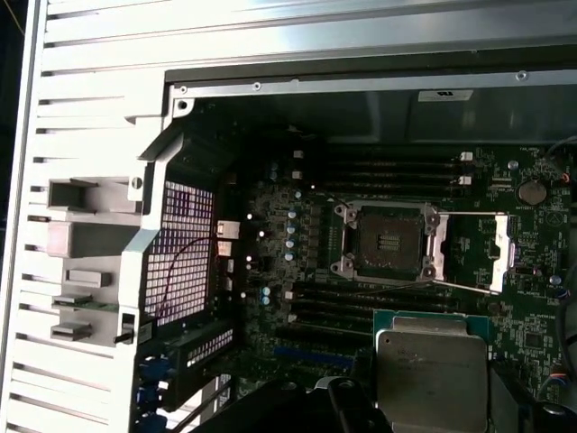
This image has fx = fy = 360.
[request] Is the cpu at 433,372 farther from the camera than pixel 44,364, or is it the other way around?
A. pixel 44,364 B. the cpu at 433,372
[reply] A. pixel 44,364
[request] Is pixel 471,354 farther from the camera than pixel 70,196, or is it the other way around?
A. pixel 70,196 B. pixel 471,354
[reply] A. pixel 70,196
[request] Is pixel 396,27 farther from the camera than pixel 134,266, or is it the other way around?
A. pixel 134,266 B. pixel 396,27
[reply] B. pixel 396,27
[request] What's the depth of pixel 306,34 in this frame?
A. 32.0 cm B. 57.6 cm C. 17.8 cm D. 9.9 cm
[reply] A. 32.0 cm
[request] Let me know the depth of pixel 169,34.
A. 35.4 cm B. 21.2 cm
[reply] A. 35.4 cm
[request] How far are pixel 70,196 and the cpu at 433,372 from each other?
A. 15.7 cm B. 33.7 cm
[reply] B. 33.7 cm
